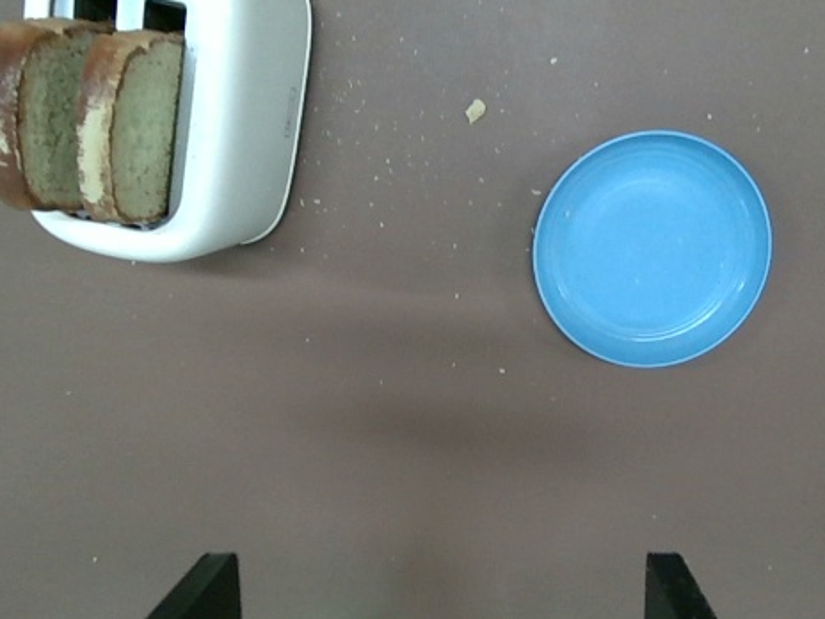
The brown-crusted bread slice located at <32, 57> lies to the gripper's left.
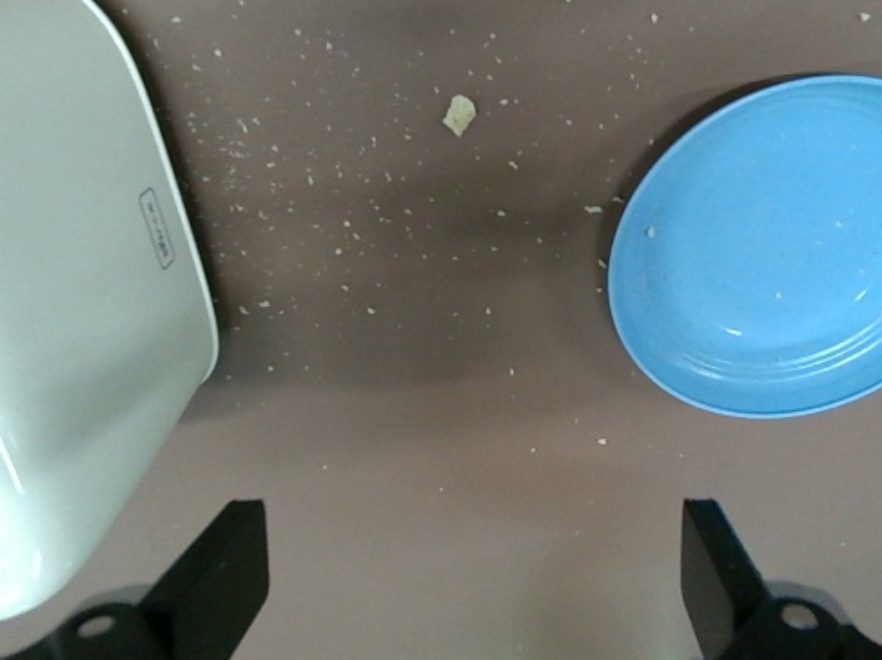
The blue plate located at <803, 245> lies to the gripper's right.
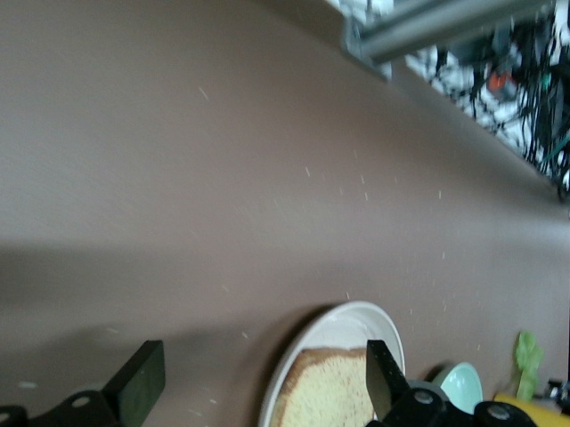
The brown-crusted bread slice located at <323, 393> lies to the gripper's right.
